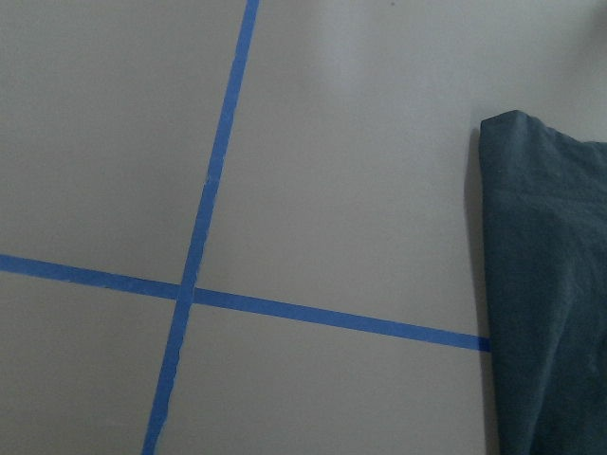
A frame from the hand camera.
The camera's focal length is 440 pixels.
From the lens, point (439, 313) is about 31.6 centimetres away.
Point (269, 254) is farther from the camera than point (134, 437) by 4.7 centimetres.
The range from the camera to point (122, 170) is 29.9 centimetres.
In camera coordinates, point (217, 263) has a depth of 29.4 centimetres.
In the real scene, point (417, 186) and point (439, 313) are separated by 9.8 centimetres, point to point.
The vector from point (134, 437) to point (269, 254) has a length of 13.7 centimetres.
The range from the camera to point (168, 59) is 33.1 centimetres.
